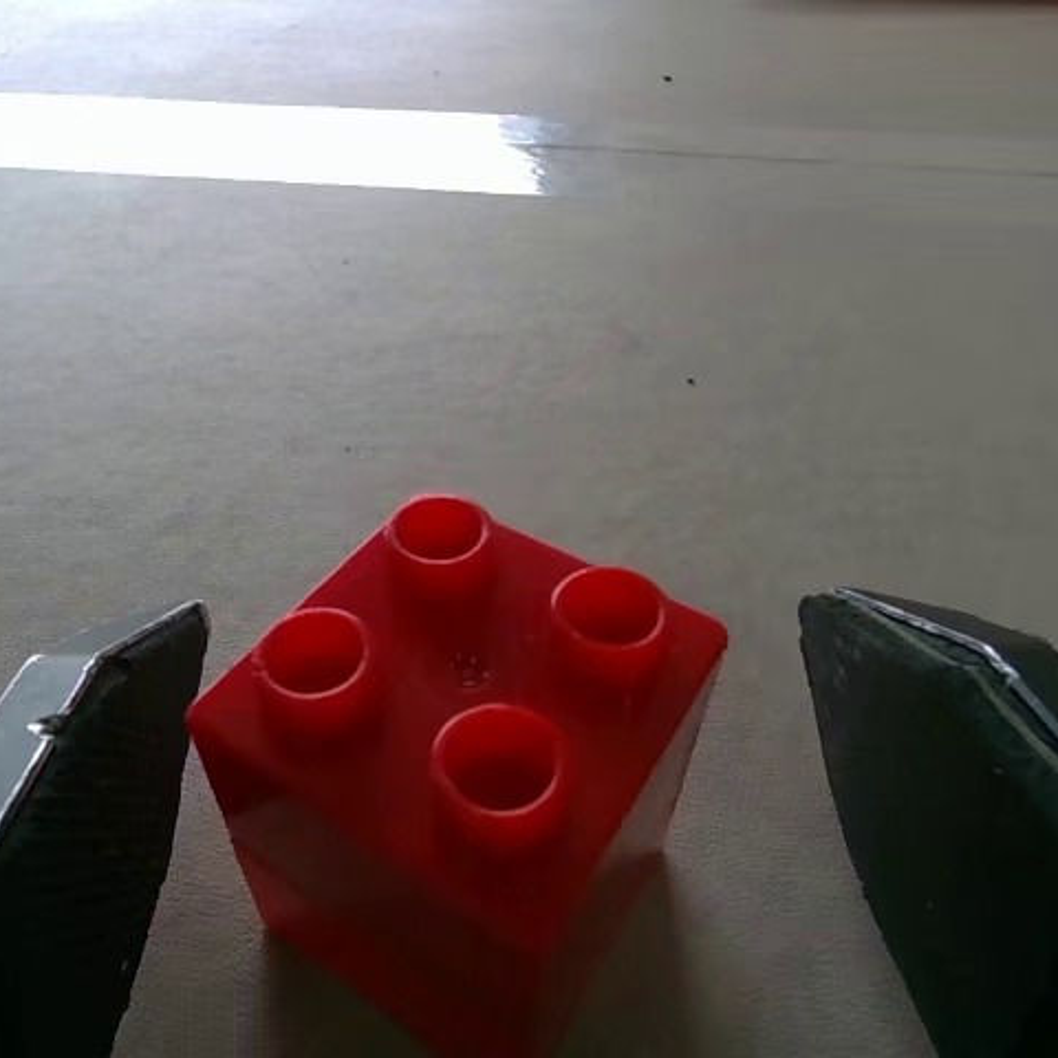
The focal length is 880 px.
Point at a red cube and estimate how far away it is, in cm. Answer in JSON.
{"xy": [466, 761], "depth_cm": 6.9}
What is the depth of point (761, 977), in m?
0.085
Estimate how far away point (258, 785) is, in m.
0.073
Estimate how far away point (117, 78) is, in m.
0.278
